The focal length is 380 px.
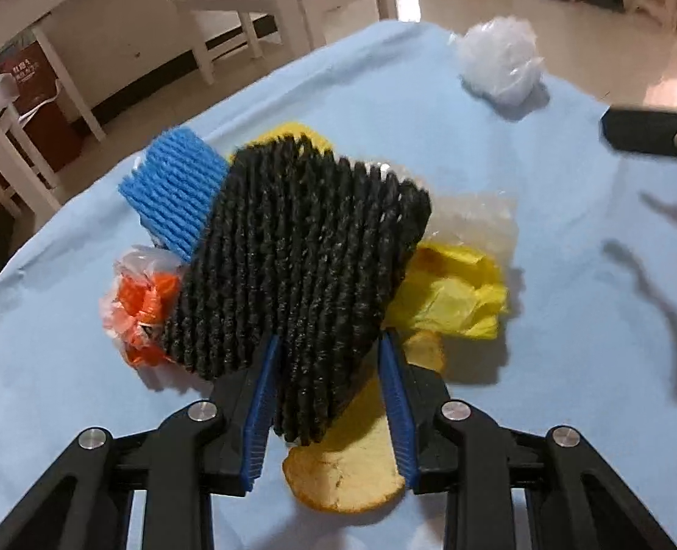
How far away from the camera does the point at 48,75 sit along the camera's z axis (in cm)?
102.0

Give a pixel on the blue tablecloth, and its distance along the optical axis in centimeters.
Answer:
(53, 366), 17.0 centimeters

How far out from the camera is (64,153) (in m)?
1.266

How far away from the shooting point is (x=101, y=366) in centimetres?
16.8

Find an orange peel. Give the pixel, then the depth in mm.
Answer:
(351, 470), 114 mm

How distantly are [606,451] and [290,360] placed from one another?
0.419 feet

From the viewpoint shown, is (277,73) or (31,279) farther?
(277,73)

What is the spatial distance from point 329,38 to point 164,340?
67.24 inches

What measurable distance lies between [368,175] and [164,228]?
4.09 inches

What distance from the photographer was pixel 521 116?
0.702ft

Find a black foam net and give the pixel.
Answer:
(302, 269)

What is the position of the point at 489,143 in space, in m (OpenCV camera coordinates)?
(0.093, -0.079, 0.206)

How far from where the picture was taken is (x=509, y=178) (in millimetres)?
189

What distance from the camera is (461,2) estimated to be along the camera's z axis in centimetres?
158.3

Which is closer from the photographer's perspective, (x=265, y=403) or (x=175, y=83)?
(x=265, y=403)

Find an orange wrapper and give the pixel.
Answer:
[139, 305]

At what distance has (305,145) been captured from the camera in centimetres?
12.6

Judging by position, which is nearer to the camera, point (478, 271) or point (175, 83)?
point (478, 271)

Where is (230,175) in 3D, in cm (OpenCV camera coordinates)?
(-4.2, -3.8, 13.7)

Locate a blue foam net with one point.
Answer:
(175,193)

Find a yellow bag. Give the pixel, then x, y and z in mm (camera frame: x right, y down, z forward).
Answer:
[456, 293], at (39, 7, 120)

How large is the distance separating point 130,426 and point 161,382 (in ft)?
0.092

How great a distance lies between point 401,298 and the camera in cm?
12.4
